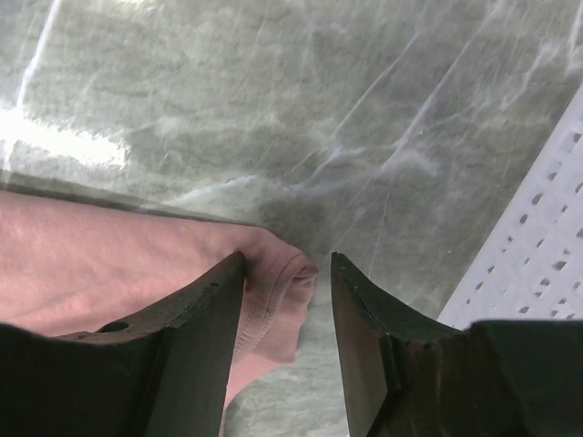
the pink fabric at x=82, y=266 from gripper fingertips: 0.080 metres
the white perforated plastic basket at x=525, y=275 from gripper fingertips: 0.096 metres
